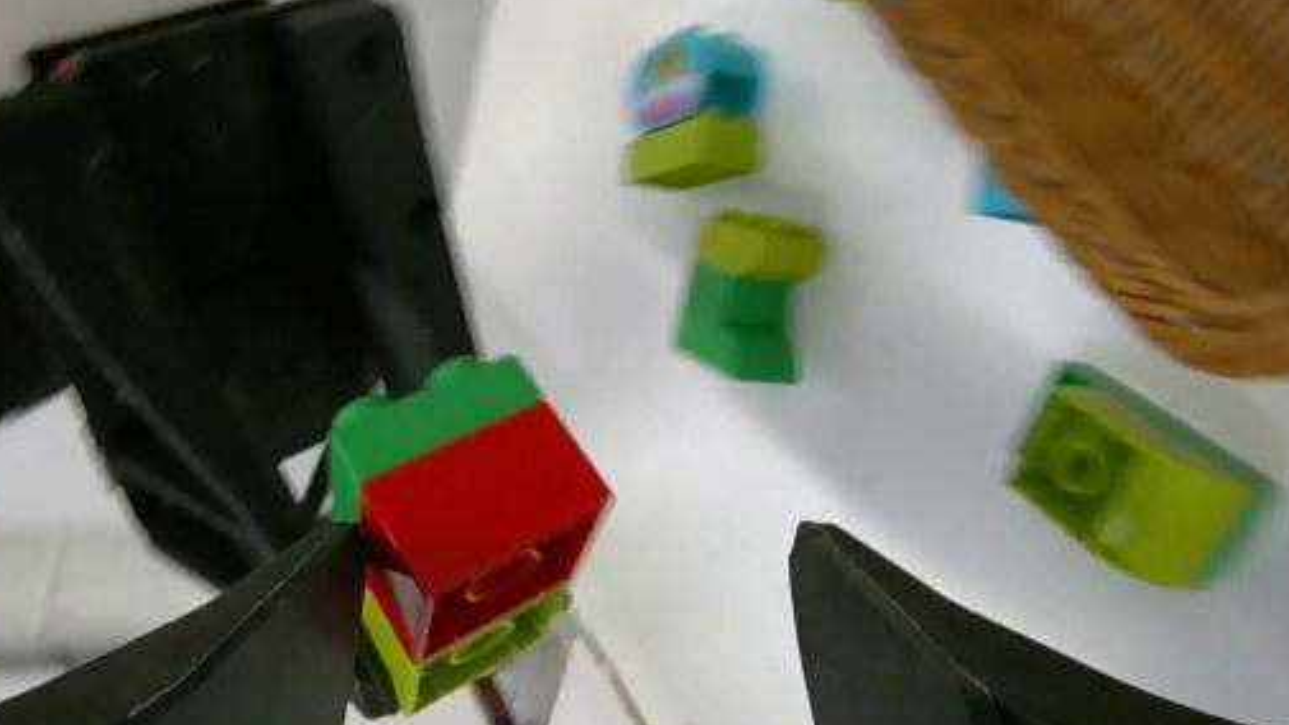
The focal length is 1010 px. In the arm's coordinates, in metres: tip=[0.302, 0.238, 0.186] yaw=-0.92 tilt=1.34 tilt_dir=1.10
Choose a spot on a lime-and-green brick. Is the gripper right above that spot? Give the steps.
Lime-and-green brick: at (1129, 478)
Where the gripper would land: (576, 546)
Offset right in the image ~ -0.018 m (measured parallel to the ground, though from here the point appears right of the landing spot)
Offset up in the image ~ 0.021 m
Image right, in the arm's axes = (cos(yaw), sin(yaw)) = (cos(-0.92), sin(-0.92)) = (0.606, -0.796)
Image up, in the arm's axes = (-sin(yaw), cos(yaw)) = (0.796, 0.606)
Move = offset right * image right + offset up * image up = -0.018 * (0.606, -0.796) + 0.021 * (0.796, 0.606) = (0.006, 0.027) m
Goal = tip + move = (0.302, 0.238) + (0.006, 0.027) = (0.308, 0.265) m
Distance to move = sqrt(0.006**2 + 0.027**2) = 0.028 m
Lined up (within 0.02 m)? 0.028 >= 0.02, so no
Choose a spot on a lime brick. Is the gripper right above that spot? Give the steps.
Lime brick: at (710, 146)
Where the gripper would land: (576, 546)
Offset right in the image ~ -0.183 m (measured parallel to the ground, though from here the point appears right of the landing spot)
Offset up in the image ~ 0.181 m
Image right, in the arm's axes = (cos(yaw), sin(yaw)) = (cos(-0.92), sin(-0.92)) = (0.606, -0.796)
Image up, in the arm's axes = (-sin(yaw), cos(yaw)) = (0.796, 0.606)
Move = offset right * image right + offset up * image up = -0.183 * (0.606, -0.796) + 0.181 * (0.796, 0.606) = (0.033, 0.255) m
Goal = tip + move = (0.302, 0.238) + (0.033, 0.255) = (0.335, 0.493) m
Distance to move = sqrt(0.033**2 + 0.255**2) = 0.257 m
Lined up (within 0.02 m)? 0.257 >= 0.02, so no
